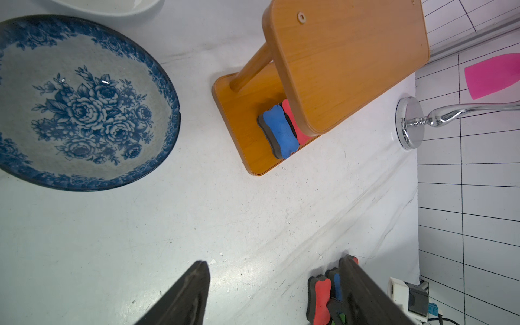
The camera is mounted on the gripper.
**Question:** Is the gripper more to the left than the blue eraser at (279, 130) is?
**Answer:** yes

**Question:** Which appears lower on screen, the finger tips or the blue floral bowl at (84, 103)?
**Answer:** the finger tips

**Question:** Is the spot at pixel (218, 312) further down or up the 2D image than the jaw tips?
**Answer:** down

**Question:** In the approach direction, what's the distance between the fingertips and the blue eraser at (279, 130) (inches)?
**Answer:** approx. 7.4 inches

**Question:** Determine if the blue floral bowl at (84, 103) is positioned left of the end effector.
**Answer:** yes

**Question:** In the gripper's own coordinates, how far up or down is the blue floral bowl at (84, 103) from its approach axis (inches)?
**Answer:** up 2.3 inches

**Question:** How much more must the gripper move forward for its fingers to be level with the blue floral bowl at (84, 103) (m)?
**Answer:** approx. 0.108 metres

